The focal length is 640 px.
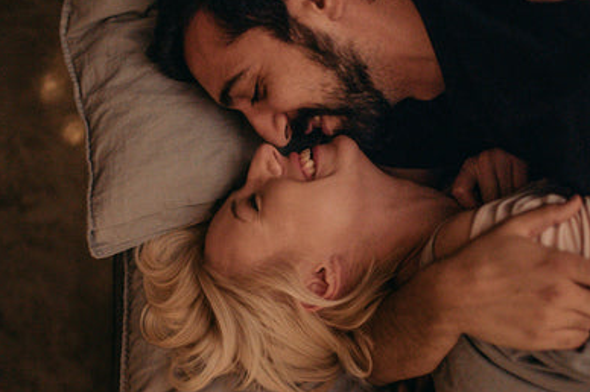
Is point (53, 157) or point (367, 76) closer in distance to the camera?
point (367, 76)

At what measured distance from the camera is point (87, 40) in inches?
51.4

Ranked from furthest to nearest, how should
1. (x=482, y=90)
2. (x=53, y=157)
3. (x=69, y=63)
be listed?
(x=53, y=157), (x=69, y=63), (x=482, y=90)

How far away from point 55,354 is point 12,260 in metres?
0.30

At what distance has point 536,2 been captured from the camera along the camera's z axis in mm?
1033

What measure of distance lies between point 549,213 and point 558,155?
12 cm

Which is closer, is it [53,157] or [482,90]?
[482,90]

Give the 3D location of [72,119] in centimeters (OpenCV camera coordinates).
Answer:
(-67, -23, 188)

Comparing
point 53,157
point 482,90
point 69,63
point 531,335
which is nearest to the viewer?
point 531,335

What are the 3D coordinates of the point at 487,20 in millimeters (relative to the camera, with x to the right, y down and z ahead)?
(317, -291, 1095)

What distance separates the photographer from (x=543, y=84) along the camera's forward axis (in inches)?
40.8

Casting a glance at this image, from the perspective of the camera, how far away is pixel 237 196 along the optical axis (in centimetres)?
118

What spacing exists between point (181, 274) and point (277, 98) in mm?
387

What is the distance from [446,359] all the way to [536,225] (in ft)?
0.95

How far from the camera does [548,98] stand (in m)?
1.02

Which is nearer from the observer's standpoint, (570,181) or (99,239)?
(570,181)

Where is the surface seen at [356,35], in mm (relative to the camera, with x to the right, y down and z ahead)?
(109, -288, 1168)

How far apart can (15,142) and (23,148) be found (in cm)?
3

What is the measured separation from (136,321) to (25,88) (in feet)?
3.15

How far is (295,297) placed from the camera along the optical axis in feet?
3.87

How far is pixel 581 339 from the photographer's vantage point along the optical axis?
0.91 meters

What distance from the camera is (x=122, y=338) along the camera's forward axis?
4.31 ft

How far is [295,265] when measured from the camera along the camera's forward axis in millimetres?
1173
